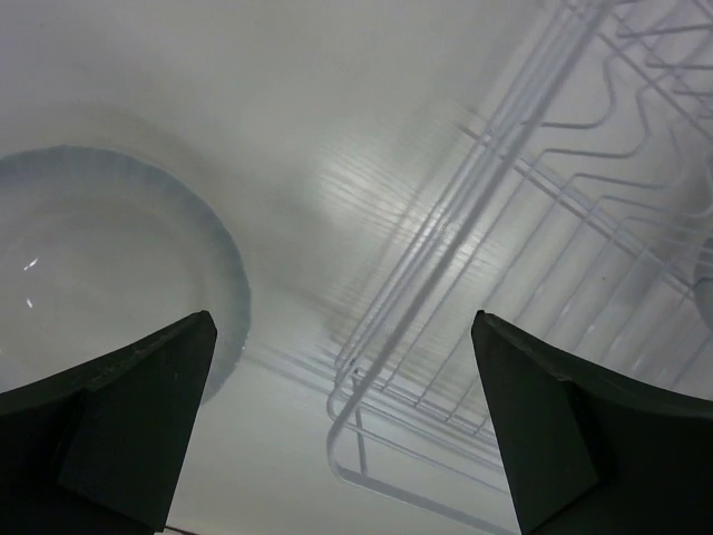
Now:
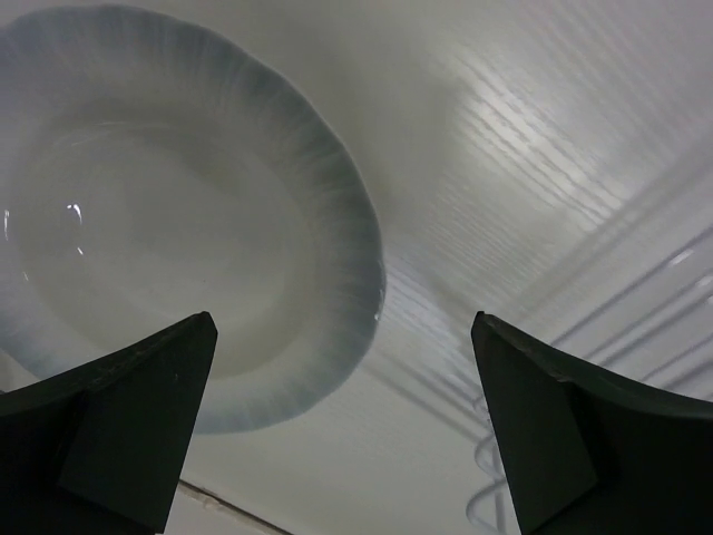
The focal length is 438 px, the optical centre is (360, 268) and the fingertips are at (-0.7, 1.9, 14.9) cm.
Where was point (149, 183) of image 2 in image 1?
[86, 244]
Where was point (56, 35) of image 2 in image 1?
[24, 167]
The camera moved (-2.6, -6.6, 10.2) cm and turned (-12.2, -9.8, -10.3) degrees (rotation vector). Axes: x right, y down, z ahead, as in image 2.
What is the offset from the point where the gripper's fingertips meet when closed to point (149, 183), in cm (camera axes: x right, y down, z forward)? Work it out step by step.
Same point in image 1: (86, 244)
Lens distortion: small
With the camera's turn undone = (86, 244) rotated by (12.2, 9.8, 10.3) degrees = (188, 113)
Disparity in y = 113 - 183 = -70 px
Pixels from centre = 113 - 268 = -155 px
Depth = (focal length * move down - pixels from centre * move ahead) / disparity = (438 * (-6.6) - (-155) * 10.2) / (-70) = (-2890.8 - (-1581)) / (-70) = -1309.8 / (-70) = 18.7 cm
Right of the camera = (x - centre x) * depth / focal length = (149 - 360) * 18.7 / 438 = -9.0 cm
Down from the camera = (y - centre y) * depth / focal length = (183 - 268) * 18.7 / 438 = -3.6 cm
Offset = (right, down, depth) - fingertips = (-9.0, -3.6, 18.7) - (-0.7, 1.9, 14.9) = (-8.3, -5.5, 3.8) cm
Between the fingers? no
